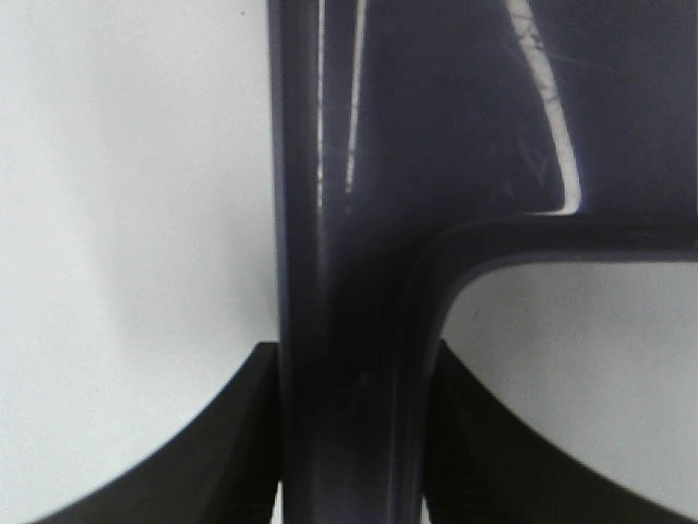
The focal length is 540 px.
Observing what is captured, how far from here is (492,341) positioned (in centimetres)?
14.1

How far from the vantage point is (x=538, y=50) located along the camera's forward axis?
0.116m

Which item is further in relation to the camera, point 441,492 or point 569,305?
point 569,305

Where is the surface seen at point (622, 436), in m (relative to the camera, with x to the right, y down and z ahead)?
(0.072, 0.052, 0.143)

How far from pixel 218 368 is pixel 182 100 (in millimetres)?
74

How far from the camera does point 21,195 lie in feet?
0.482

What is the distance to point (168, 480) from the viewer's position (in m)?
0.068

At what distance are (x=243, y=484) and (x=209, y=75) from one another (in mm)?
96

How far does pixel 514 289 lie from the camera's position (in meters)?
0.136

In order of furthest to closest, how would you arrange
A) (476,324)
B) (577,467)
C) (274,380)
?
(476,324) > (274,380) > (577,467)

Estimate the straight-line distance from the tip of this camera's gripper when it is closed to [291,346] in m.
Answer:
0.021

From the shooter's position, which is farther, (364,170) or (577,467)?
(364,170)

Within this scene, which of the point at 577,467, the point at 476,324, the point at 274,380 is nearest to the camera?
the point at 577,467

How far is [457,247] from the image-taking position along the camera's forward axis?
12.9 cm

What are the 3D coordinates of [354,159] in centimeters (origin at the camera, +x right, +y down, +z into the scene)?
(0.2, -1.8, 12.1)

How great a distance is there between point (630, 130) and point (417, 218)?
0.052 meters

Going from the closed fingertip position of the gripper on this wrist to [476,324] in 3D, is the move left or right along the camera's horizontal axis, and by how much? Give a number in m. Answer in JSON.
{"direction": "right", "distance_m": 0.034}

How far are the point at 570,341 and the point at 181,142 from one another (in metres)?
0.112

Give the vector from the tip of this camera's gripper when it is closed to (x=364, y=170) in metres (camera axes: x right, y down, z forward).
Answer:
(0.004, -0.047, 0.000)

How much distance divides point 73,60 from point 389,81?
8.1 centimetres

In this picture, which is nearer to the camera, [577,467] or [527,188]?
[577,467]

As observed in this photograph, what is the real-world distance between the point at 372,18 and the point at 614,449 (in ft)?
0.408

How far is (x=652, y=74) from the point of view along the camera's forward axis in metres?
0.119

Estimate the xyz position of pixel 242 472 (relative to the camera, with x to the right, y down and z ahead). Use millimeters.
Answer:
(-14, 32, 75)

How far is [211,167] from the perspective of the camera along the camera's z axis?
0.457ft

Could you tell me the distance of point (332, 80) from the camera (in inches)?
4.57

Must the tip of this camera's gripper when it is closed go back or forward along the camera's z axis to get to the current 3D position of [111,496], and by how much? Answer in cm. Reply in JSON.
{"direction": "back", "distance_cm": 5.6}
